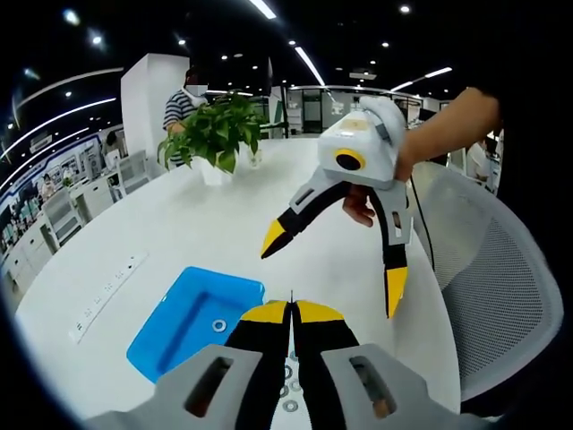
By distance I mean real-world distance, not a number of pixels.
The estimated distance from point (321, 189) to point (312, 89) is 6139 millimeters.
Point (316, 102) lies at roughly 5198 millimeters from the camera.
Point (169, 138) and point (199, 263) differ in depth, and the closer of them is point (199, 263).
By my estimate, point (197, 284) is 238 millimeters from the camera.
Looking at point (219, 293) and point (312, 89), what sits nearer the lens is point (219, 293).
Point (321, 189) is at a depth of 210 millimeters.
